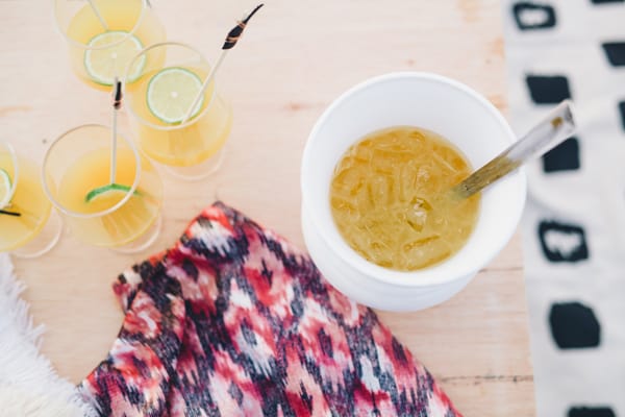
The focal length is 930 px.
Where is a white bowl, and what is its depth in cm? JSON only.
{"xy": [426, 114], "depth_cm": 77.4}
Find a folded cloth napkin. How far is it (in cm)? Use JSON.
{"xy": [251, 337], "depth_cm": 88.7}
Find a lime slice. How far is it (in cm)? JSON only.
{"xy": [113, 56], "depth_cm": 87.9}
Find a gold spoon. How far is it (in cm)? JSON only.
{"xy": [522, 150], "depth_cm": 67.2}
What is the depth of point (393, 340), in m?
0.870
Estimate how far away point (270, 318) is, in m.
0.889
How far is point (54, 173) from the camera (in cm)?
85.0
